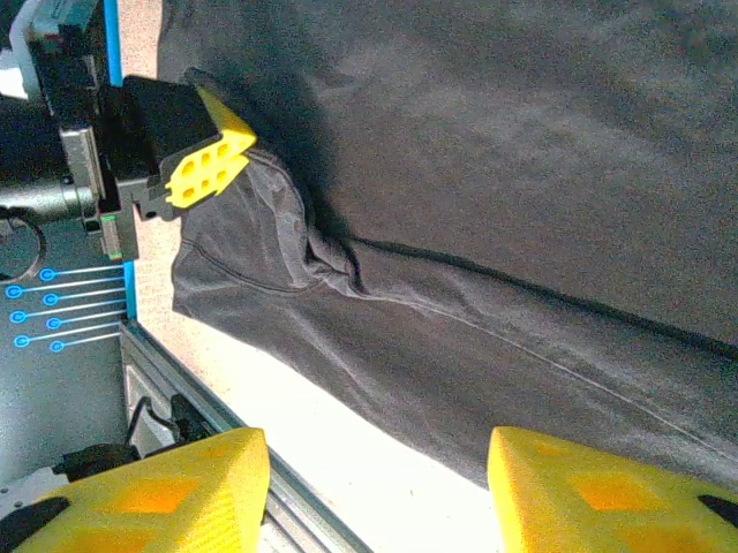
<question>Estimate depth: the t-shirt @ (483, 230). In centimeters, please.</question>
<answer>approximately 22.1 centimeters</answer>
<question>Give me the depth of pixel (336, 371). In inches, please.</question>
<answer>approximately 12.7 inches</answer>
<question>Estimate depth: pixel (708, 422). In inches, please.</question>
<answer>approximately 6.5 inches</answer>
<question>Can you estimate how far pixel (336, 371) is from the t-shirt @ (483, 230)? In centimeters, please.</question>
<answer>approximately 15.8 centimeters</answer>
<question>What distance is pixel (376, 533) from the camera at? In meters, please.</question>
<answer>approximately 0.320 meters</answer>
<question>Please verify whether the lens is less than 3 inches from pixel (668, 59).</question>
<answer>no</answer>
